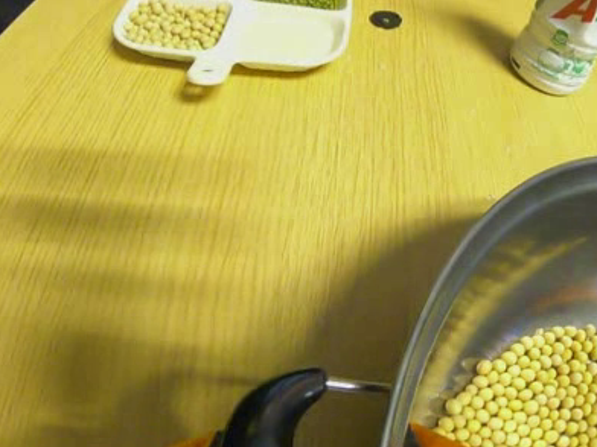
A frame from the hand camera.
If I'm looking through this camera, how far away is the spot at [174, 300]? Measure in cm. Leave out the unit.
19.9
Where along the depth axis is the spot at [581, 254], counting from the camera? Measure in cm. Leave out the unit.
20.3
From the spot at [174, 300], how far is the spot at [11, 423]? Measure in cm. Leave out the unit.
9.3
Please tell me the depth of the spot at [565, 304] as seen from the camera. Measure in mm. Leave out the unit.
209
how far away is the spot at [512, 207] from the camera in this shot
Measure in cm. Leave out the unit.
16.4
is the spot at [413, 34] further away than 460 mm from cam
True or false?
False
